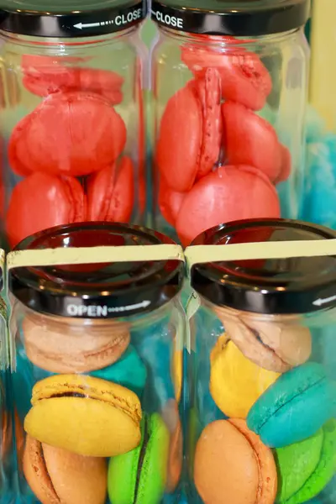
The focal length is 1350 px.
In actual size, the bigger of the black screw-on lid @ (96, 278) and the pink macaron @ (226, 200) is the black screw-on lid.
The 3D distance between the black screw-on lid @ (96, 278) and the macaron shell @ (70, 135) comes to 4 inches.
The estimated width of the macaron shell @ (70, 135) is 2 inches.
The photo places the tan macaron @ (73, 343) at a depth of 21 inches.
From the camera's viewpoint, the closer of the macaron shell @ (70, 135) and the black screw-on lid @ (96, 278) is the black screw-on lid.
